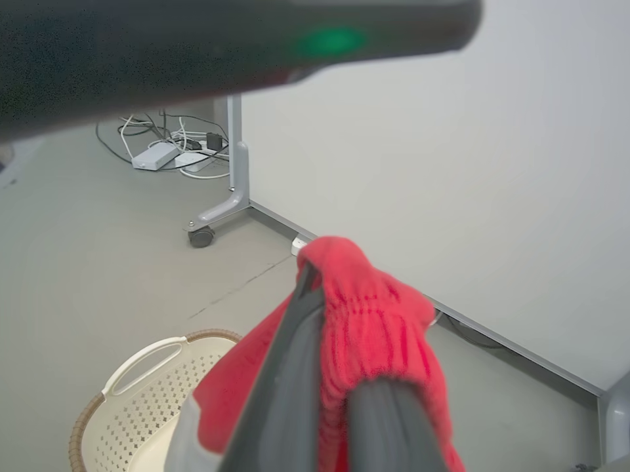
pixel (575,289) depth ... 51 centimeters.
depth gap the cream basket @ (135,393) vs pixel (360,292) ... 38 centimeters.
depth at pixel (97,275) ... 77 centimeters.
